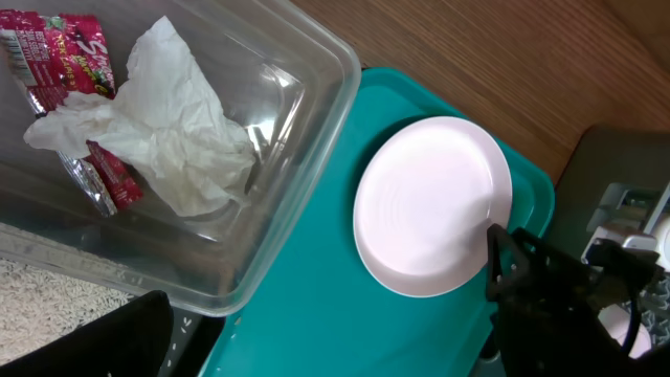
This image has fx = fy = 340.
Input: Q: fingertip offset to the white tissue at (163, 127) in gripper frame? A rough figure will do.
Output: 12 centimeters to the left, 1 centimeter up, 16 centimeters forward
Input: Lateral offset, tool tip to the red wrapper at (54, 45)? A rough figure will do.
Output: 18 centimeters to the left
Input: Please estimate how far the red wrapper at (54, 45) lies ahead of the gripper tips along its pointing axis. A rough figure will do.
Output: 17 centimeters
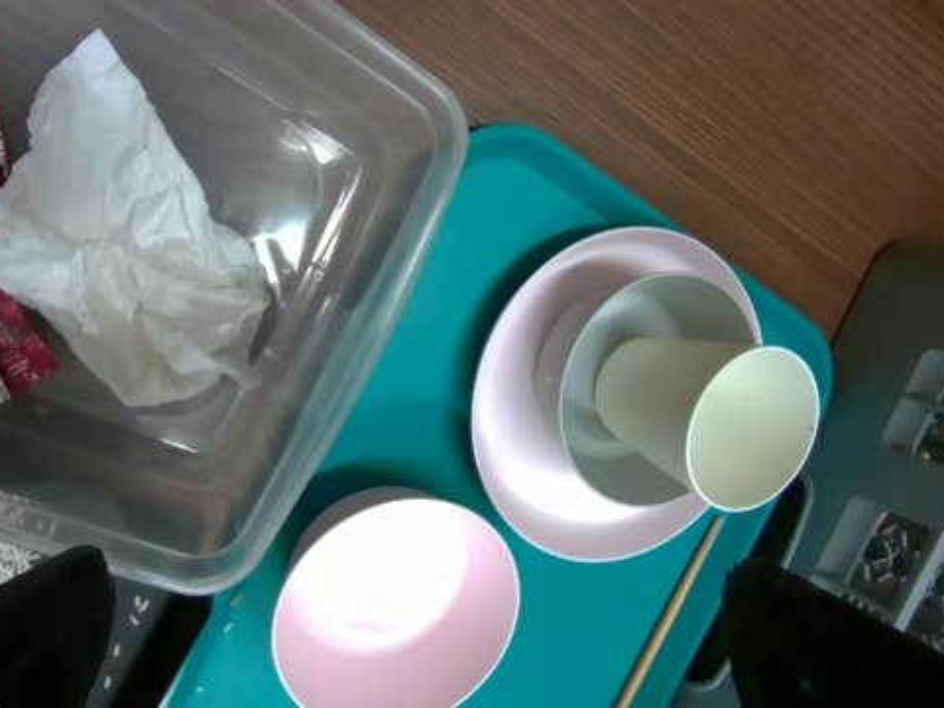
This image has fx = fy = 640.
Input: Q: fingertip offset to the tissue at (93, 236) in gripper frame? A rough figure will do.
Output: 12 centimeters to the left, 1 centimeter up, 16 centimeters forward
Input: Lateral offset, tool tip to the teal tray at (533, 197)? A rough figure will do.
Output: 6 centimeters to the right
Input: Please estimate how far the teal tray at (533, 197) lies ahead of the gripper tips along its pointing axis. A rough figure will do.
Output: 26 centimeters
